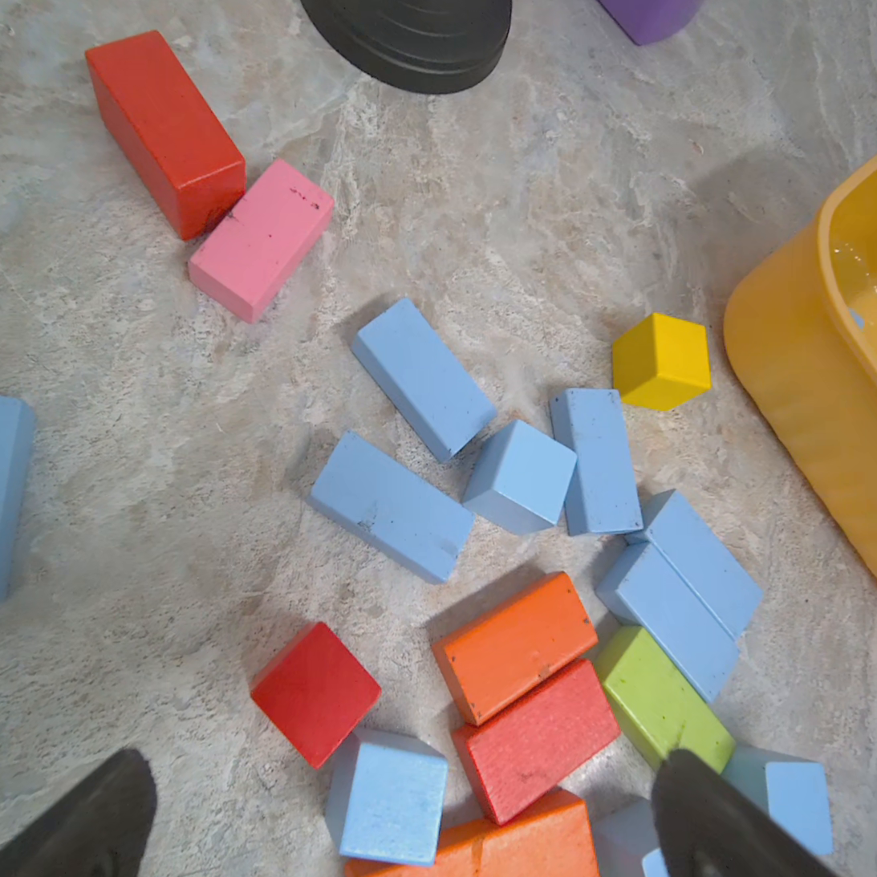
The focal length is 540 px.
(1) What distance is the yellow tub at (826, 460) from the camera at in millimeters?
Solution: 253 millimetres
(2) Which is more close to camera, the orange brick at (515, 645) or the yellow cube at (659, 363)?
Solution: the orange brick
(3) Distance from the green brick at (659, 700) to the yellow cube at (659, 363) in millimeters?
Solution: 127 millimetres
